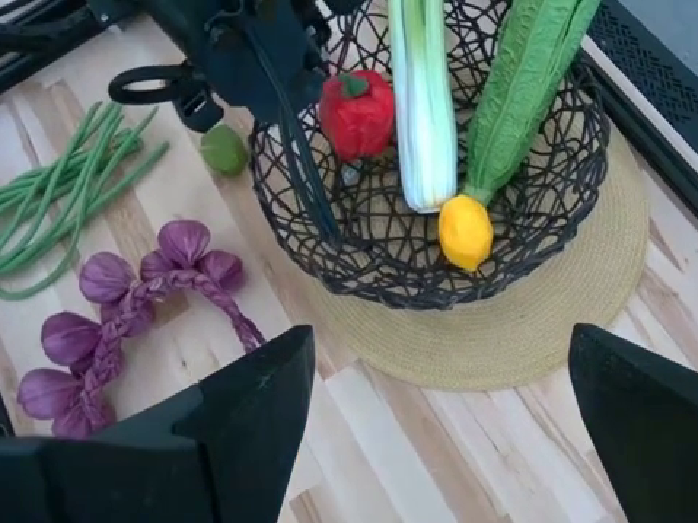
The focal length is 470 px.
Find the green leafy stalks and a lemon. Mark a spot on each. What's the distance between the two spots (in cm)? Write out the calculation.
Green leafy stalks: pixel (525, 88), depth ≈ 40.6 cm
Lemon: pixel (465, 230), depth ≈ 43.1 cm
Offset across the image ≈ 13.1 cm
Depth offset = 43.1 − 40.6 = 2.5 cm
Total distance = √(offset across the image² + depth offset²) = √(13.1² + 2.5²) = 13.3 cm
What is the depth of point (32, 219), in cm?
56.7
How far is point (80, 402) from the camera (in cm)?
45.3
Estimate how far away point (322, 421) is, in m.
0.468
